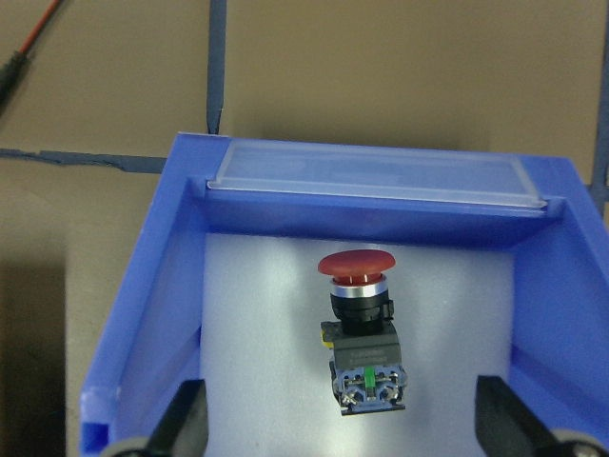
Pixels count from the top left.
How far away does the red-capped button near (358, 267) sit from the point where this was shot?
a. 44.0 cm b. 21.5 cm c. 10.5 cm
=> b.
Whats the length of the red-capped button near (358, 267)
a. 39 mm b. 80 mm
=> a.
